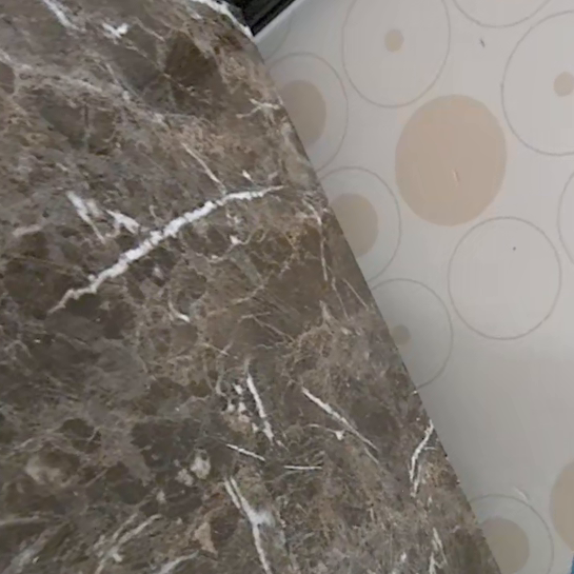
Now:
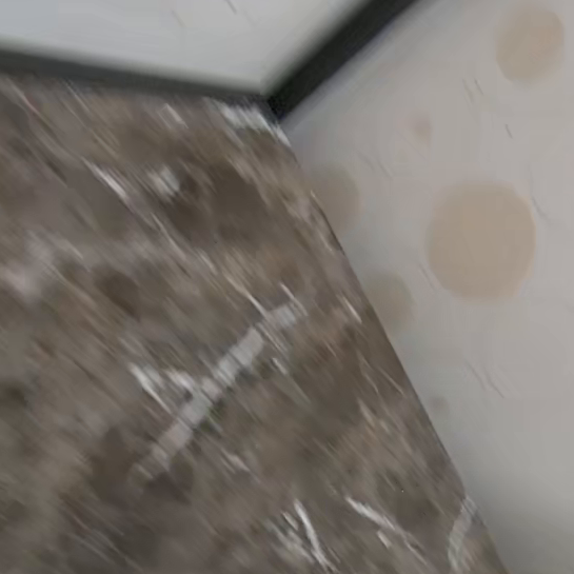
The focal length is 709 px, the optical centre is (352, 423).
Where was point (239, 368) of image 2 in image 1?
[188, 226]
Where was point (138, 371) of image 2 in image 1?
[74, 197]
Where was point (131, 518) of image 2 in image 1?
[55, 336]
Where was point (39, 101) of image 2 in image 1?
out of view
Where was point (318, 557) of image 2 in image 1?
[267, 434]
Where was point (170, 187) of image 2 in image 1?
[121, 35]
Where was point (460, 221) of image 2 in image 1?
[431, 139]
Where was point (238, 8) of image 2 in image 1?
out of view
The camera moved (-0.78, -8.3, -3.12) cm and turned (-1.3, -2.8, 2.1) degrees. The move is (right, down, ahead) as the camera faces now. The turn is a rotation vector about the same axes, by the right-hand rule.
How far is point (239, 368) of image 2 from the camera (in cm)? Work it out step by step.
Same point in image 1: (188, 226)
Lens distortion: small, but non-square pixels can throw off triangulation
Estimated depth ~ 46.1 cm
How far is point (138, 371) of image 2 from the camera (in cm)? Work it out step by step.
Same point in image 1: (74, 197)
Lens distortion: small, but non-square pixels can throw off triangulation
Estimated depth ~ 39.1 cm
